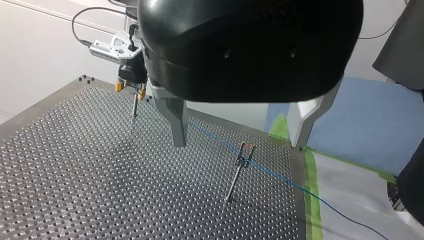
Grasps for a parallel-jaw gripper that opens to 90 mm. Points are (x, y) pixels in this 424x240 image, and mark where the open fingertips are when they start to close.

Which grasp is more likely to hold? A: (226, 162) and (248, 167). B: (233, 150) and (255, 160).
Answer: B

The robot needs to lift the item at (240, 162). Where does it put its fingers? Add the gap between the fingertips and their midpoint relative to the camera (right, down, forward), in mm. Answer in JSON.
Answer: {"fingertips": [[231, 150], [258, 160]], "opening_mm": 63, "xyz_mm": [65, 57, 675]}

